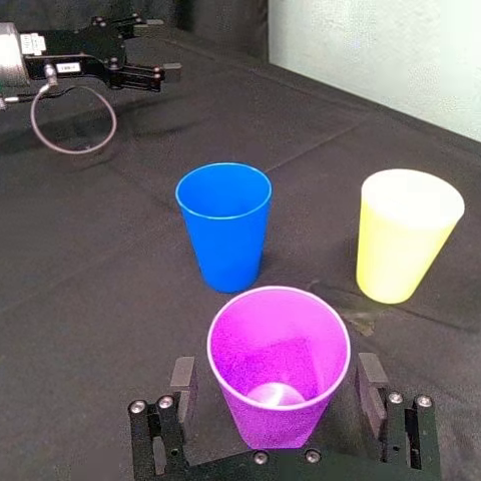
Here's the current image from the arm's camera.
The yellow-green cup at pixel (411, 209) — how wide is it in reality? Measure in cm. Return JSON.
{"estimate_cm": 5.6}

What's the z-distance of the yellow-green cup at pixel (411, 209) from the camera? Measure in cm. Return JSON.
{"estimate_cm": 26.7}

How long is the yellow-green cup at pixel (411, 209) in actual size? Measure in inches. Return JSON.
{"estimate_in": 3.7}

